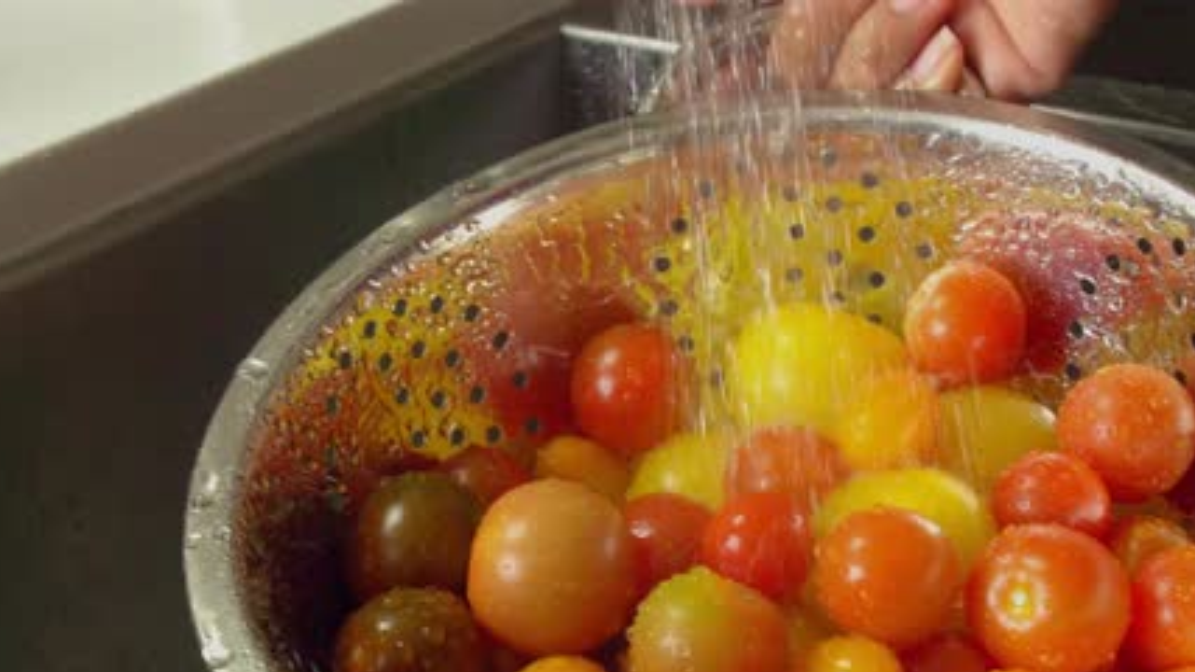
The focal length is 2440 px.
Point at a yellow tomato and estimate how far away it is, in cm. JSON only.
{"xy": [916, 499], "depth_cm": 49.2}
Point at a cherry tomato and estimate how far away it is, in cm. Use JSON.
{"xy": [807, 365], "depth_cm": 51.8}
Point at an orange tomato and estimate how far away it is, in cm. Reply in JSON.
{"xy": [1048, 603], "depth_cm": 45.5}
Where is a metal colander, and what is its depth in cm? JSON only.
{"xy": [740, 256], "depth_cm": 54.0}
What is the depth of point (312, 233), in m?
0.571
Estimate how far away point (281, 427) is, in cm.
47.2
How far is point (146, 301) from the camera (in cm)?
53.4
